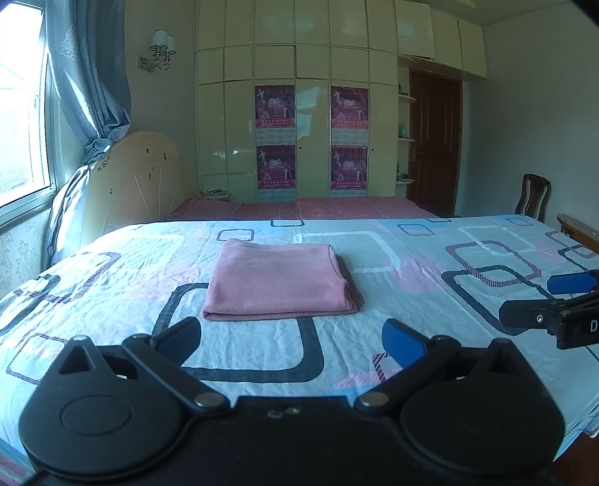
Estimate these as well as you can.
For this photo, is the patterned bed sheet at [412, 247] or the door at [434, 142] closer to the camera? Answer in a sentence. The patterned bed sheet is closer to the camera.
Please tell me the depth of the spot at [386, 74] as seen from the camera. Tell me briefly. About 2.40 m.
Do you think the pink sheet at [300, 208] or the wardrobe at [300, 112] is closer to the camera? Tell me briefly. The pink sheet, it seems.
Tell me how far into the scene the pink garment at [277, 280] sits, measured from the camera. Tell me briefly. 0.49 m, roughly.
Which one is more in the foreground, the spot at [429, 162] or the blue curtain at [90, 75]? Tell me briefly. Going with the blue curtain at [90, 75].
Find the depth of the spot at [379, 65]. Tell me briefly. 2.35 m.
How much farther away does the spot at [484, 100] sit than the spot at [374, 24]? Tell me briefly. Something like 0.43 m.
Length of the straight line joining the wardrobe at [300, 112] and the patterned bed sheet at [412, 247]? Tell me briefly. About 2.33 m.
